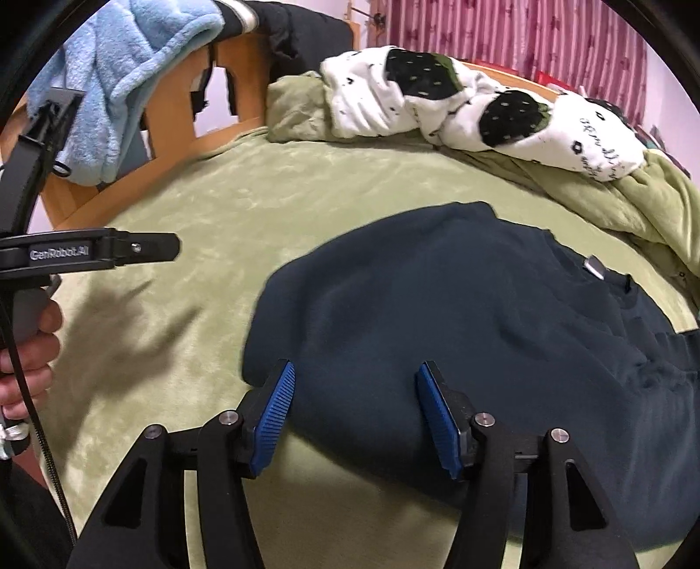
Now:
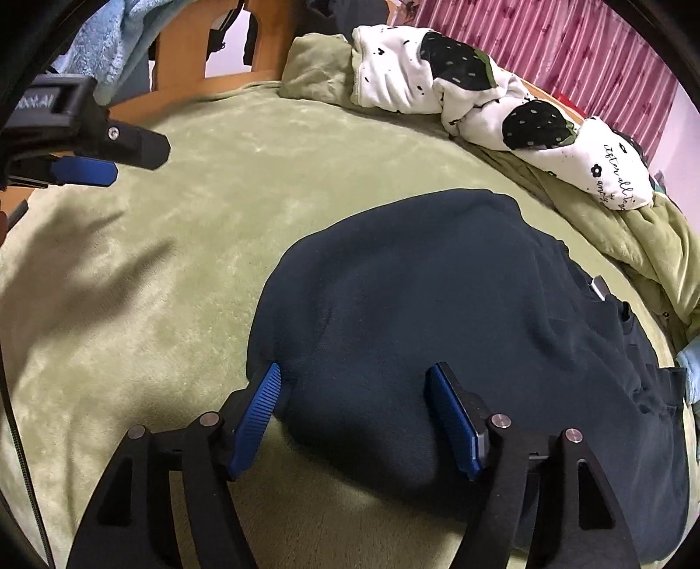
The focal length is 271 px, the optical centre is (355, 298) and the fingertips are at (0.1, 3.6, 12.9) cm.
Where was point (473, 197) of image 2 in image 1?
[442, 212]
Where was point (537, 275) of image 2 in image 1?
[510, 273]
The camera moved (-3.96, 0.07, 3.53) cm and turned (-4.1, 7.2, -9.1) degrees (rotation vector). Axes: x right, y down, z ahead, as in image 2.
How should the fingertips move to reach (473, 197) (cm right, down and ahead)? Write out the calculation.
Same point in image 1: (442, 212)
Lens distortion: too large to triangulate
Depth ≈ 19.4 cm
Right of the camera ≈ 9.6 cm
Down from the camera ≈ -8.2 cm
From the fingertips = (right, down, depth) - fingertips = (9.6, -8.2, 19.4) - (0.1, 3.6, 12.9) = (9.5, -11.8, 6.5) cm
Would closing now pinch that exact spot? no
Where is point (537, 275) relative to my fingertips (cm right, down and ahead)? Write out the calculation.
Same point in image 1: (510, 273)
Lens distortion: too large to triangulate
Depth ≈ 16.4 cm
Right of the camera ≈ 13.2 cm
Down from the camera ≈ -1.7 cm
From the fingertips = (right, down, depth) - fingertips = (13.2, -1.7, 16.4) - (0.1, 3.6, 12.9) = (13.1, -5.3, 3.5) cm
Would closing now pinch that exact spot? no
